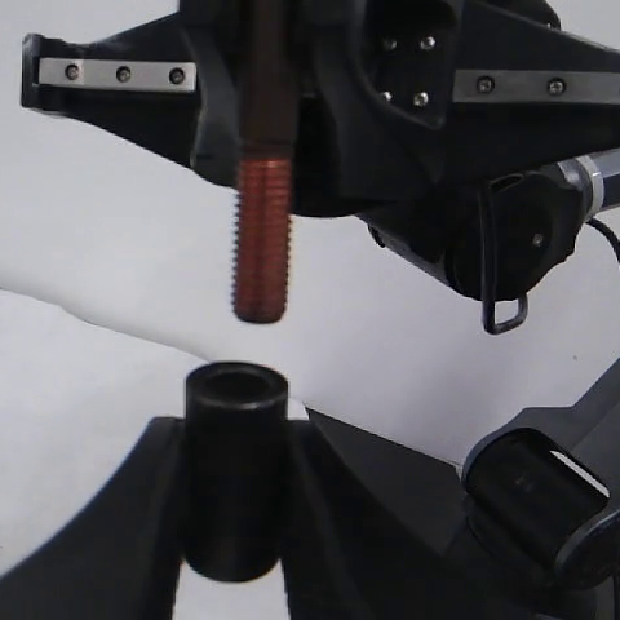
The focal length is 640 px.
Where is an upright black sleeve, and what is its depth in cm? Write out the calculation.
Pixel: (234, 485)
Edge pixels: (236, 362), (236, 581)
Apparent span = 581 - 362 = 219 px
Real span ≈ 3.5 cm
Depth = focal length * real span / apparent span = 640 * 3.5 / 219 = 10.2 cm
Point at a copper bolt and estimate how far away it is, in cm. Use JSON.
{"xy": [260, 247], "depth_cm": 10.2}
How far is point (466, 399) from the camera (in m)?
0.711
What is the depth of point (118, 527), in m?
0.079
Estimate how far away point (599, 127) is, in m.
0.151
